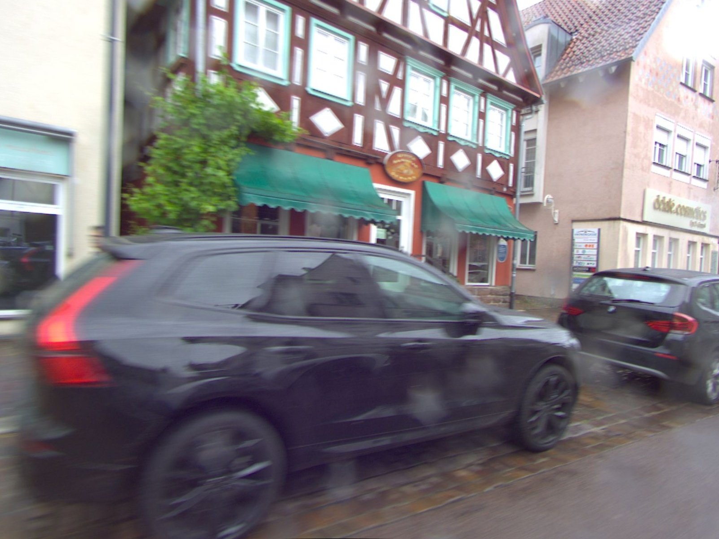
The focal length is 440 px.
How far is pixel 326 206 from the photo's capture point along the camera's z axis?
756 centimetres

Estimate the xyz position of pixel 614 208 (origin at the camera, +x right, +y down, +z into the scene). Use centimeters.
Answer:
(784, -180, 1402)

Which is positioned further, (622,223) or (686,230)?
(686,230)

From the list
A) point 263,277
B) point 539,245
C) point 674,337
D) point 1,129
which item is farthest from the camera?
point 539,245

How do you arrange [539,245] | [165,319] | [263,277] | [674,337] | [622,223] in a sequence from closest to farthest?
[165,319] < [263,277] < [674,337] < [622,223] < [539,245]

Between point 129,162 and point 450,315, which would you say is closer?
point 450,315

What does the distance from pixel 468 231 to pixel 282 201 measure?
6.25m

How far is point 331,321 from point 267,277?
46 centimetres

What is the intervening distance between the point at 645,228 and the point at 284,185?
13.1 meters

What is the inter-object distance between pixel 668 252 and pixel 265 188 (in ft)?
51.7

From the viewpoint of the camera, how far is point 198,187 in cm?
669

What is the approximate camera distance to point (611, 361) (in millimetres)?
5666

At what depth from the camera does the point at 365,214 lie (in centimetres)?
807

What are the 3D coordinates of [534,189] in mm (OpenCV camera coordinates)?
(6081, -2675, 15740)

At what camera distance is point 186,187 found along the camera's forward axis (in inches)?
264

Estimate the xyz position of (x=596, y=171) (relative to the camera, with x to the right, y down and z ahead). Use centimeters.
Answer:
(751, -297, 1439)

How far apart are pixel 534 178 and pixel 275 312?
49.6 ft

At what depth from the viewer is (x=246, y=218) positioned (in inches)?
341

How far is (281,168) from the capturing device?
303 inches

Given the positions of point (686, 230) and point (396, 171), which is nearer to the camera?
point (396, 171)

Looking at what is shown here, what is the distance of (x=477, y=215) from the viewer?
10992mm

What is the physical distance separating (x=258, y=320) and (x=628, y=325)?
500 centimetres

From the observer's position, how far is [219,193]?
22.5ft
